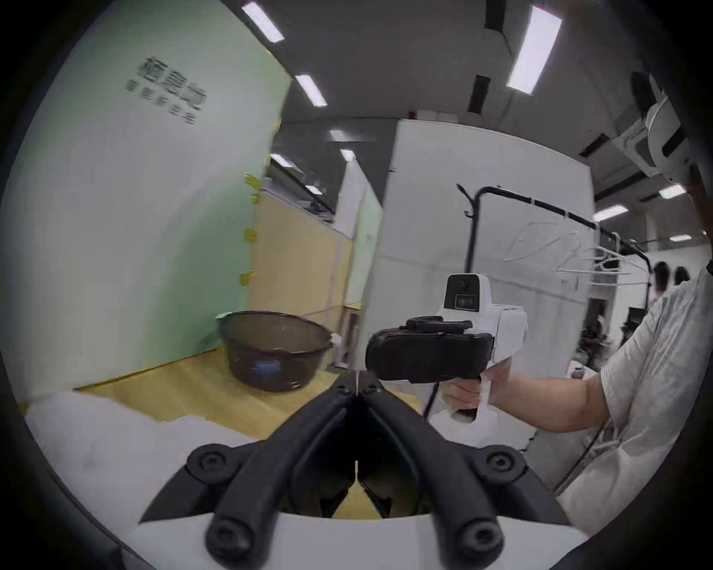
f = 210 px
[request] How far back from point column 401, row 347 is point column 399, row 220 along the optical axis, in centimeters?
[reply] Approx. 80.7cm
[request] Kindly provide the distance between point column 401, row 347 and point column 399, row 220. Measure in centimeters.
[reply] Approx. 89.6cm
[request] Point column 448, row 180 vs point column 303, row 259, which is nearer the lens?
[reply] Point column 448, row 180
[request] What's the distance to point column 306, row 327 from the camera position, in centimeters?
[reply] Approx. 77.4cm
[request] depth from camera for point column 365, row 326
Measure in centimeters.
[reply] Approx. 99.8cm
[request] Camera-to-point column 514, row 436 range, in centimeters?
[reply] Approx. 71.9cm
